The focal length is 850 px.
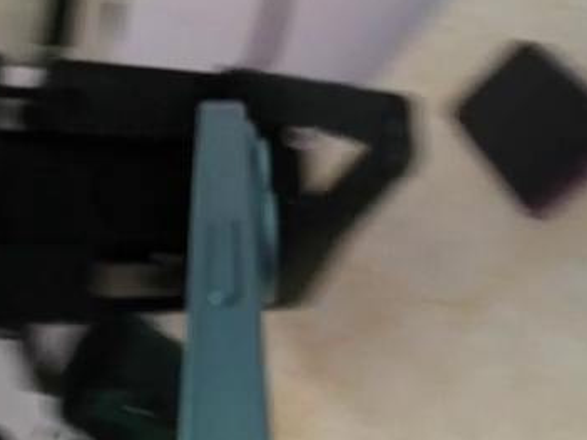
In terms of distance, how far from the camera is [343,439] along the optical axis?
0.448 m

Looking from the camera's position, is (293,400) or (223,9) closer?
(293,400)

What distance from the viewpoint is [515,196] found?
0.455 metres

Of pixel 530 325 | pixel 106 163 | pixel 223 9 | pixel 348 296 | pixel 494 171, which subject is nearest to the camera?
pixel 106 163

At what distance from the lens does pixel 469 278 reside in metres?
0.454

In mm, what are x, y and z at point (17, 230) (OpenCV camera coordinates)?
(-68, 2, 203)

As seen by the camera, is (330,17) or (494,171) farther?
(330,17)

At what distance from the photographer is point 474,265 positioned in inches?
17.99

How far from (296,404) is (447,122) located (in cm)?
21.2

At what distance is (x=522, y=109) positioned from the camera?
1.626 ft

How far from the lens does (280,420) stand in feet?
1.642

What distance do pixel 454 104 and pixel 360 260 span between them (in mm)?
122

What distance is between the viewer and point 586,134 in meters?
0.439

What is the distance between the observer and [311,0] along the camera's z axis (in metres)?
0.698

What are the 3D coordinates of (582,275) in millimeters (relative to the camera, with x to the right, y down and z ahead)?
(136, 25, 392)

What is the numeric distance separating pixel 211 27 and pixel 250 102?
1.571 ft

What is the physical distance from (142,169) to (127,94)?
0.069 feet

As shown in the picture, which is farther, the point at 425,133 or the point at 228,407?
the point at 425,133

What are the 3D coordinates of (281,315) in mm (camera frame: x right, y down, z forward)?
(-8, 64, 575)

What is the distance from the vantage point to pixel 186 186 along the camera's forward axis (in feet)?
0.770

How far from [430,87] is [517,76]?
10.4 cm

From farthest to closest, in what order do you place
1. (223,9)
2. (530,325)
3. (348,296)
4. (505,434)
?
1. (223,9)
2. (348,296)
3. (530,325)
4. (505,434)
